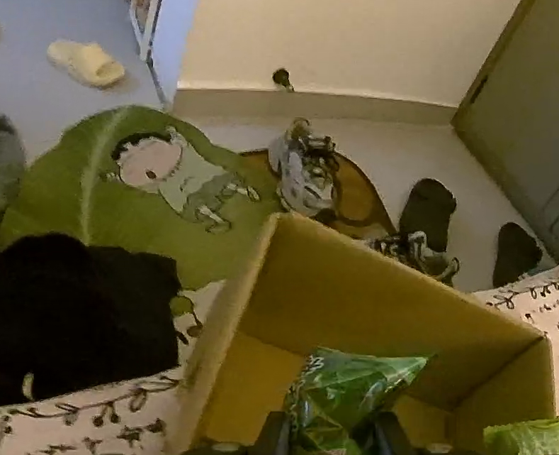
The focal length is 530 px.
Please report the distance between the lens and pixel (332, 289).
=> 25.0 cm
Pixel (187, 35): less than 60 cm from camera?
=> No
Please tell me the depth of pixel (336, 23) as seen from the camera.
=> 120.2 cm
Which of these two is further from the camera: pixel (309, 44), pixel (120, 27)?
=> Pixel (120, 27)
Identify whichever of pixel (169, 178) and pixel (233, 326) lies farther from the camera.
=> Pixel (169, 178)
